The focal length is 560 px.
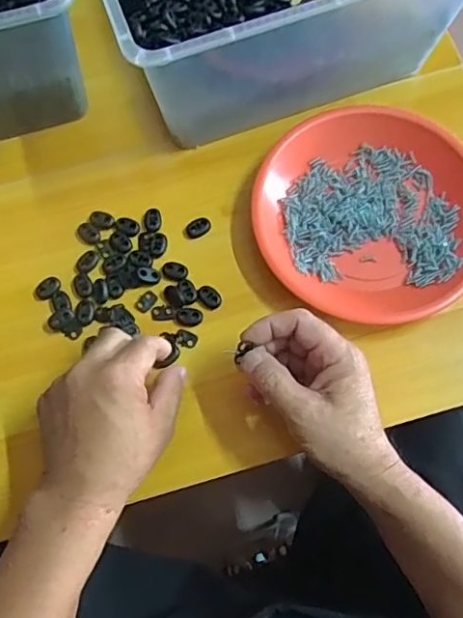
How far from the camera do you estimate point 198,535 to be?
0.890m

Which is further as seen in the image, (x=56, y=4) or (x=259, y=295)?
(x=259, y=295)

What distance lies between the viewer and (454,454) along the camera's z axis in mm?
454

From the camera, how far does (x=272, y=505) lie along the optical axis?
0.894 meters

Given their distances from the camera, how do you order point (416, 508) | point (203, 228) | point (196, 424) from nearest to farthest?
point (416, 508)
point (196, 424)
point (203, 228)

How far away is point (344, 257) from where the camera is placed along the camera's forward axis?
1.554 feet

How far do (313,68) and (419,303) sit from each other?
0.695 feet

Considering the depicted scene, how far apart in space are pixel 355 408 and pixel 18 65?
0.381 metres

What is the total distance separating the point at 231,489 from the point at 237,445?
0.514 m

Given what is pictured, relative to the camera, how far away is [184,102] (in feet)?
1.534

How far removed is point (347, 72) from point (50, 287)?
12.44 inches

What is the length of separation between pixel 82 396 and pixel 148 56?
0.226 meters

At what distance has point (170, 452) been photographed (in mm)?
428

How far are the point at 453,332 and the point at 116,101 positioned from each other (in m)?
0.385

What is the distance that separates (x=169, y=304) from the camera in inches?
18.32

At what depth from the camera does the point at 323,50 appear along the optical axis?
1.490ft

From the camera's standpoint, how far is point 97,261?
47.6cm

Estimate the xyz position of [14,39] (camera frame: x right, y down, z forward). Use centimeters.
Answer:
(-17.1, -21.3, 44.3)

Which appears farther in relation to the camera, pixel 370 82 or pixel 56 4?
pixel 370 82

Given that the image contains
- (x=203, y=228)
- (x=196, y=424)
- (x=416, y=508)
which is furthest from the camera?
(x=203, y=228)

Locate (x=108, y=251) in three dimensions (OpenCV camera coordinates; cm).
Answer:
(-10.6, -4.9, 47.9)

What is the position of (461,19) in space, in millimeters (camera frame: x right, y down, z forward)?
(505, -633, 1236)

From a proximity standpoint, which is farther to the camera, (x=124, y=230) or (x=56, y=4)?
(x=124, y=230)
